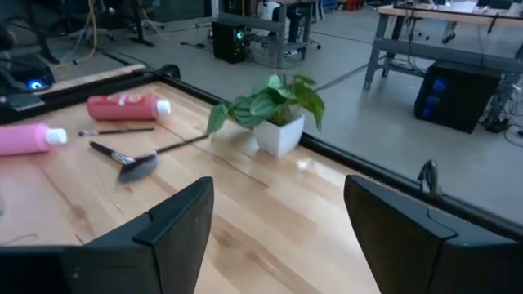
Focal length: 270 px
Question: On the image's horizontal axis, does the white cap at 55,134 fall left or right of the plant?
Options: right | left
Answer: left

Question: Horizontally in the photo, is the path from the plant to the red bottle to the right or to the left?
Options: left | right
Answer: left

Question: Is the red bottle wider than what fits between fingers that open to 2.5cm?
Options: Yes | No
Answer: Yes

